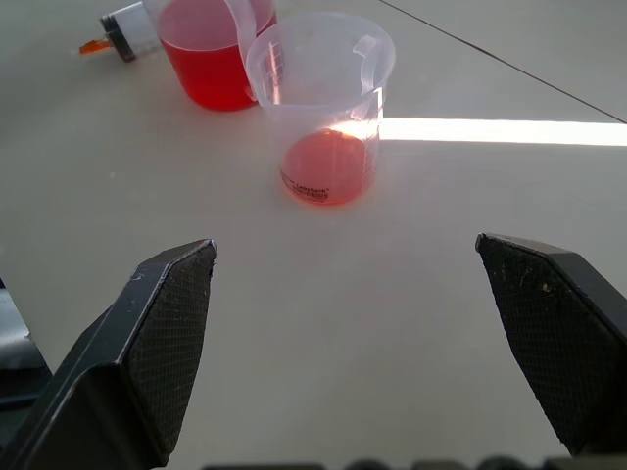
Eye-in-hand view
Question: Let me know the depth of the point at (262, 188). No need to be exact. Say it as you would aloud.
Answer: Twenty-six centimetres

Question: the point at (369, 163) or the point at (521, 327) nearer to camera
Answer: The point at (521, 327)

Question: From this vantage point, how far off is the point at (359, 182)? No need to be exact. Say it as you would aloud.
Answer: Twenty-five centimetres

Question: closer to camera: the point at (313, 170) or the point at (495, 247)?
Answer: The point at (495, 247)

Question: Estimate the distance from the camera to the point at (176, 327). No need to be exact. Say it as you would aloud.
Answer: Seven centimetres

